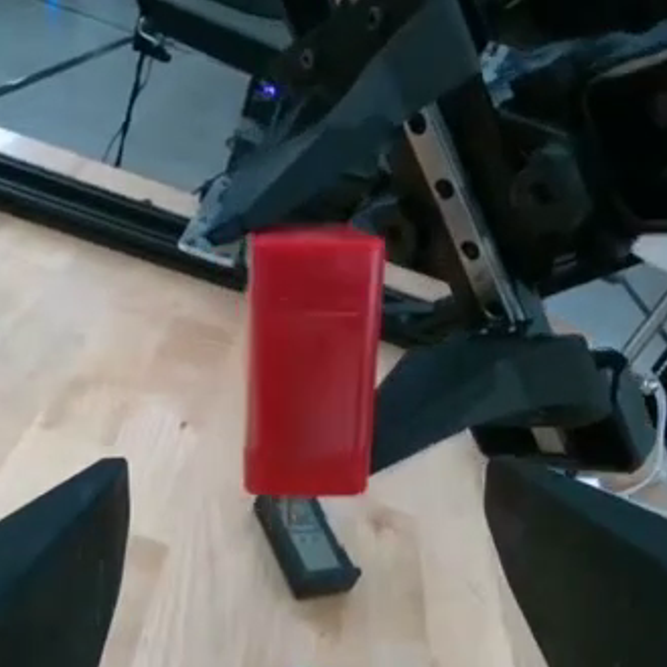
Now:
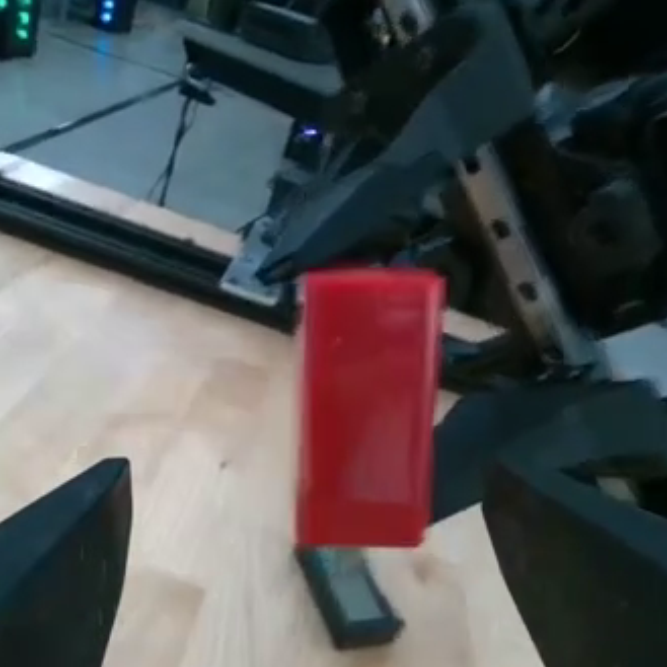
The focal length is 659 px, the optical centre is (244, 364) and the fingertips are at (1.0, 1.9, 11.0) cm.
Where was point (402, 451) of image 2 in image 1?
[347, 408]
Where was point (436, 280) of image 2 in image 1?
[377, 243]
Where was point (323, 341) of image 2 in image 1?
[270, 304]
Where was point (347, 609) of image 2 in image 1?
[306, 560]
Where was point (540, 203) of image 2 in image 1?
[481, 164]
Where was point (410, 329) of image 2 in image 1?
[353, 291]
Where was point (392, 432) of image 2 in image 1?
[344, 388]
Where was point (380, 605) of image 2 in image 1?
[337, 555]
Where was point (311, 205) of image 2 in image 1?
[259, 167]
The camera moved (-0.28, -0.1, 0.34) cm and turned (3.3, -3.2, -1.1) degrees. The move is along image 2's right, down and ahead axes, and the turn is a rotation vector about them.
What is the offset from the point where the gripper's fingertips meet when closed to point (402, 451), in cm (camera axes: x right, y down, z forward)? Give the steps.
In image 1: (347, 408)
Lens distortion: small
Without the rotation = (347, 408) rotated by (-3.3, 3.2, 1.1) degrees = (385, 449)
Disparity in x = 385 - 402 = -17 px
Pixels from centre = 385 - 244 = 141 px
Depth = (focal length × move right - pixels from centre × move ahead) / disparity = (659 × (-0.28) - 141 × 0.34) / (-17) = (-184.52 - 47.94) / (-17) = -232.46 / (-17) = 13.7 cm
Right of the camera = (x - centre x) × depth / focal length = (402 - 244) × 13.7 / 659 = 3.3 cm
Down from the camera = (y - centre y) × depth / focal length = (451 - 364) × 13.7 / 659 = 1.8 cm
From the fingertips = (right, down, depth) - fingertips = (3.3, 1.8, 13.7) - (1.0, 1.9, 11.0) = (2.3, -0.1, 2.7) cm
Would closing now pinch that exact spot? no
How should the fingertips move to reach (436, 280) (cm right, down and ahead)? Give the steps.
In image 1: (377, 243)
Lens distortion: small
Without the rotation = (377, 243) rotated by (-3.3, 3.2, 1.1) degrees = (416, 283)
Disparity in x = 416 - 436 = -20 px
Pixels from centre = 416 - 244 = 172 px
Depth = (focal length × move right - pixels from centre × move ahead) / disparity = (659 × (-0.28) - 172 × 0.34) / (-20) = (-184.52 - 58.48) / (-20) = -243 / (-20) = 12.2 cm
Right of the camera = (x - centre x) × depth / focal length = (436 - 244) × 12.2 / 659 = 3.6 cm
Down from the camera = (y - centre y) × depth / focal length = (280 - 364) × 12.2 / 659 = -1.6 cm
From the fingertips = (right, down, depth) - fingertips = (3.6, -1.6, 12.2) - (1.0, 1.9, 11.0) = (2.6, -3.5, 1.2) cm
Would closing now pinch that exact spot? no
